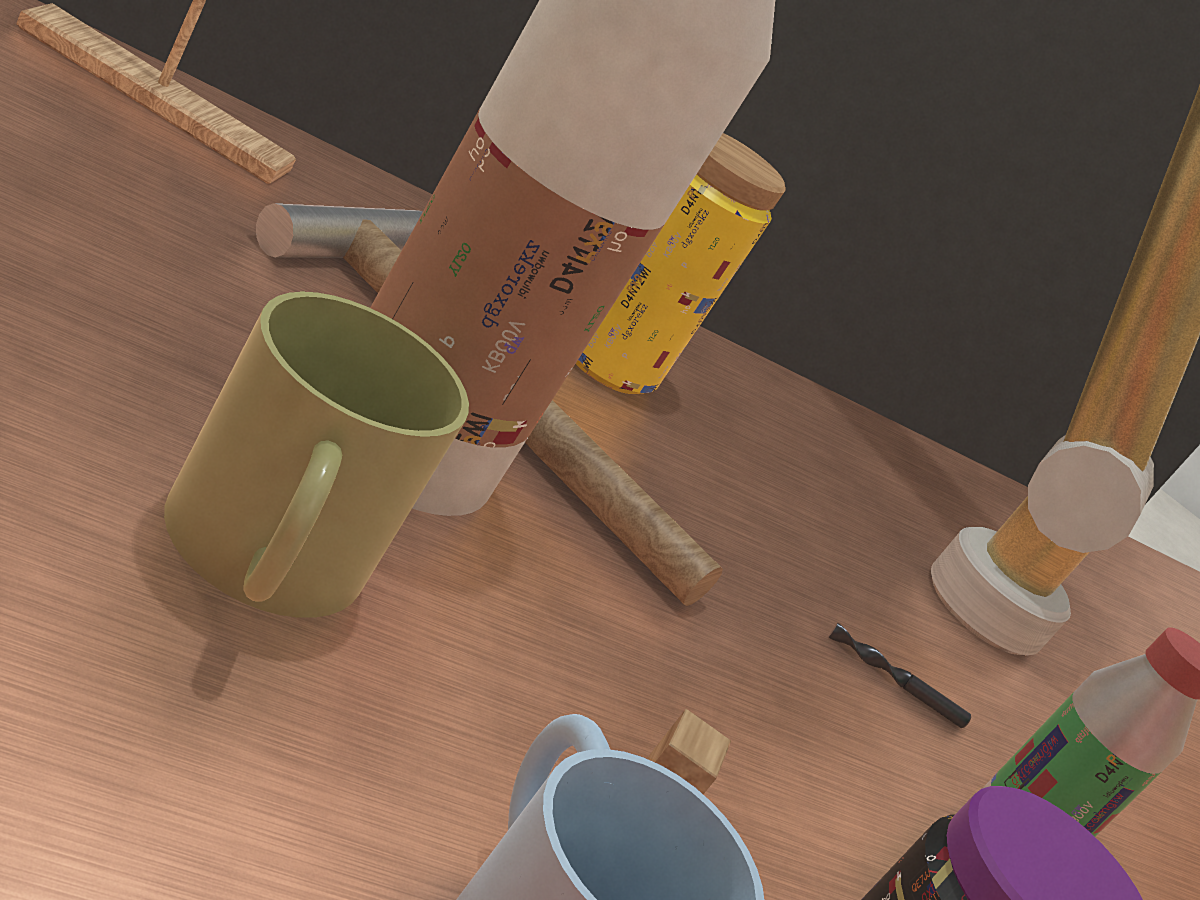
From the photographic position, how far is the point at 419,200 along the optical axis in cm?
90.1

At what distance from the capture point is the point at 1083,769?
63.2cm

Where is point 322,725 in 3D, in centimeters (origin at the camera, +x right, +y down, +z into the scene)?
(-9.4, 9.3, 49.4)

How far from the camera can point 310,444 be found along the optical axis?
0.489 m

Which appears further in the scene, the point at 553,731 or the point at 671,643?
the point at 671,643

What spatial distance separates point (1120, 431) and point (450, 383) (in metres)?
0.413

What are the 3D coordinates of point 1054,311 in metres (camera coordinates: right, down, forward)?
(0.409, -0.125, 1.313)

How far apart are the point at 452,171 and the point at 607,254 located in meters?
0.072

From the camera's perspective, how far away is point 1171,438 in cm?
140.1

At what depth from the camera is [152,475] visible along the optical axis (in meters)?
0.551

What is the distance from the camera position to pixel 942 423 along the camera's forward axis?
1368mm

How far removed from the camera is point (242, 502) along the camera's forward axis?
1.656 ft

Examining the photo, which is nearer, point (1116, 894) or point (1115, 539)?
point (1116, 894)

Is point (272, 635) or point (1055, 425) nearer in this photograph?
point (272, 635)

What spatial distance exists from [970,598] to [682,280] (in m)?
0.243

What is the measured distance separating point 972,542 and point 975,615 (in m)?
0.044

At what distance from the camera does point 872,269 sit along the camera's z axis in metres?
1.274
